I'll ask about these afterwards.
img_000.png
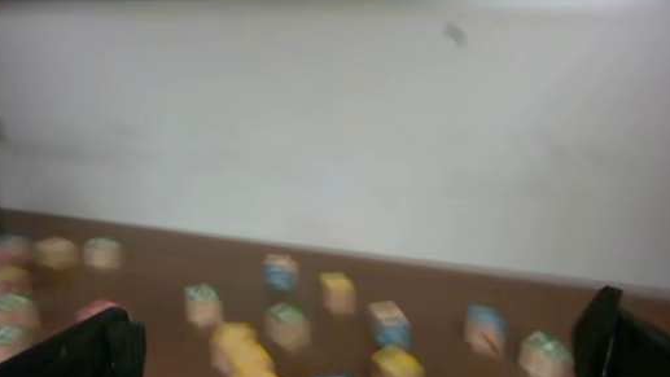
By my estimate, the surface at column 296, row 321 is 18 in from the camera.
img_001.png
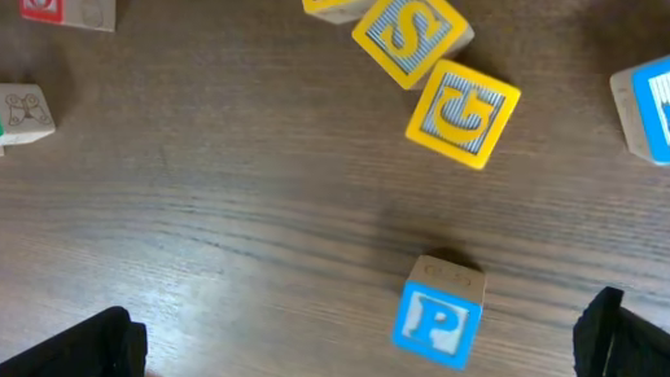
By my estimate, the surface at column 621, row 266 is 6 in from the camera.
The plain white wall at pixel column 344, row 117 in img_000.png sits 24 in from the camera.
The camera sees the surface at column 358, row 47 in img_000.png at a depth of 23 in.
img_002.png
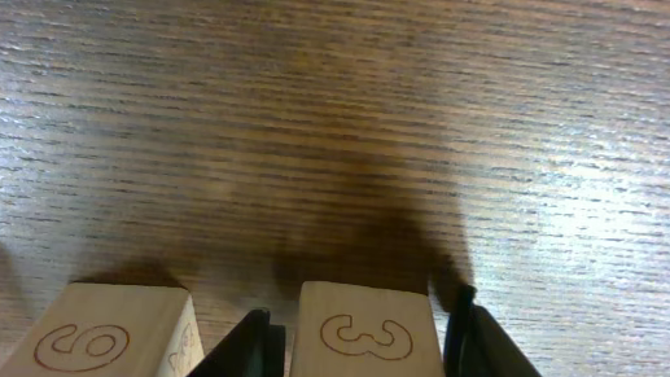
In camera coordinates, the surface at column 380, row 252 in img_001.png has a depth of 8 in.
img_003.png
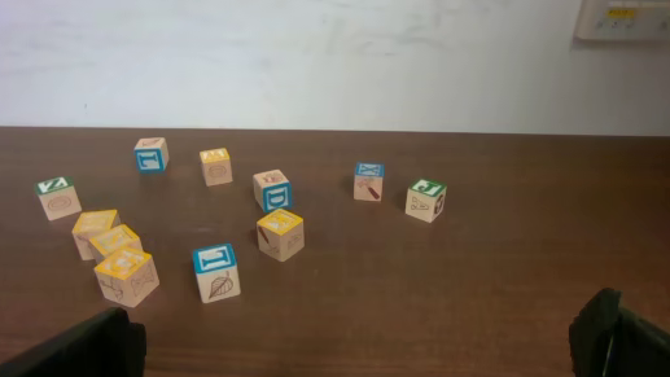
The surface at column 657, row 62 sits 22 in from the camera.
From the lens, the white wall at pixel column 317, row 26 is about 22 in away.
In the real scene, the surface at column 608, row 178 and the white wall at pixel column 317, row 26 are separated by 16 in, point to point.
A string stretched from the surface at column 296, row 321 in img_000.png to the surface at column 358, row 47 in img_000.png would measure 15 in.
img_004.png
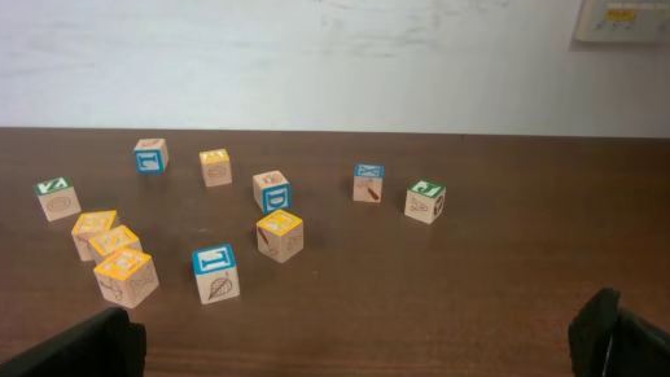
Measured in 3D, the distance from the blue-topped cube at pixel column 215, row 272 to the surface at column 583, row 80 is 22 in.
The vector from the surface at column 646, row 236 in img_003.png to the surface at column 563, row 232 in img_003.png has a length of 3 in.
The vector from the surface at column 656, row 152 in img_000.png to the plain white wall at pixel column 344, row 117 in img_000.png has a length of 16 in.
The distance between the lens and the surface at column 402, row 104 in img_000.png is 23 in.
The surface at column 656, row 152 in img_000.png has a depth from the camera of 21 in.
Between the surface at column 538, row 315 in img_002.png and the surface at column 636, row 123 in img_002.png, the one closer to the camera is the surface at column 636, row 123 in img_002.png.
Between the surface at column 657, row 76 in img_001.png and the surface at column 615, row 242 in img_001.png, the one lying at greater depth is the surface at column 615, row 242 in img_001.png.
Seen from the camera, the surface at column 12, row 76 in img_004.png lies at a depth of 23 in.
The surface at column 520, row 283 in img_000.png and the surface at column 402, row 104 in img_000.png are 12 in apart.
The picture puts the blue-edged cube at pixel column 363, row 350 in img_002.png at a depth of 3 in.
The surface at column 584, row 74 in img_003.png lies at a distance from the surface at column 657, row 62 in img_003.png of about 4 in.
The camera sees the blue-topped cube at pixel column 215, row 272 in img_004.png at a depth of 13 in.
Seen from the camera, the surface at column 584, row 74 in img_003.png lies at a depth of 23 in.
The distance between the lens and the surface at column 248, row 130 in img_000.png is 26 in.
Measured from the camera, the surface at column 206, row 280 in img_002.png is 4 in away.
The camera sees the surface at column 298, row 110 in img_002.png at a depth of 3 in.
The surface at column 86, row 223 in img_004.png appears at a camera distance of 14 in.
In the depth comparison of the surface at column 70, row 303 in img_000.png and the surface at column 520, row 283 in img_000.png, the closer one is the surface at column 70, row 303 in img_000.png.
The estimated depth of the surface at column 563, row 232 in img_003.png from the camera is 16 in.
